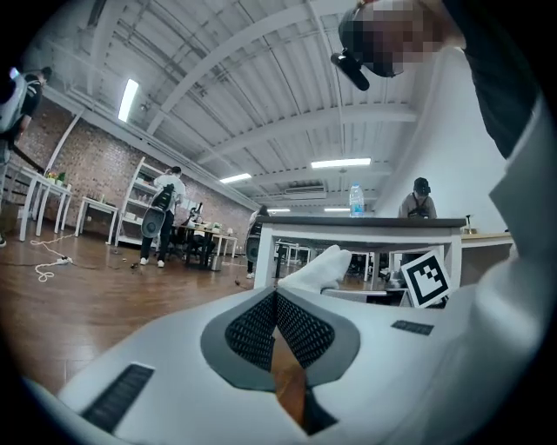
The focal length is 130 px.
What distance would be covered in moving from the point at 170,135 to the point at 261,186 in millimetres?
3427

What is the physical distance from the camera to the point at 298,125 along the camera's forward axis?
2015mm

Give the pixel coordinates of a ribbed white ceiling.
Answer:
(227, 79)

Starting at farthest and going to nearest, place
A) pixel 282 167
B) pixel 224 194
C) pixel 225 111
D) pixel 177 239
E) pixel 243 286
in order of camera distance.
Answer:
pixel 224 194 → pixel 282 167 → pixel 177 239 → pixel 225 111 → pixel 243 286

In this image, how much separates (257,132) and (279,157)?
111.8 cm

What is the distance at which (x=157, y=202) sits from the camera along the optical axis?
1604 millimetres

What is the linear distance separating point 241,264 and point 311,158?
355.1 centimetres

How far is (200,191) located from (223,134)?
2204 mm

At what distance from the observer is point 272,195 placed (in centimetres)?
517.1

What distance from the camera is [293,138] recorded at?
8.715ft

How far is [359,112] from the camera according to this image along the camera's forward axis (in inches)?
60.11

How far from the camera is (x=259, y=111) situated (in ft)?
6.712

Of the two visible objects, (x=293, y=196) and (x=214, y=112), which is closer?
(x=214, y=112)

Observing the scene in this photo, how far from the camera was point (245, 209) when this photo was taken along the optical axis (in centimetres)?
589.6

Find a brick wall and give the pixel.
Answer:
[83, 166]

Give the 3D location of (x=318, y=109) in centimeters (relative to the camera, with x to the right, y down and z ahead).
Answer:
(74.7, -197.8, 186.1)

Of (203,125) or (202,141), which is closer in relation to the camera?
(203,125)

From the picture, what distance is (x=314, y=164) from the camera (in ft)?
8.463

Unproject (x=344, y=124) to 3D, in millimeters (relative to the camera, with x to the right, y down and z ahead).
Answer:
(1306, -1873, 2046)
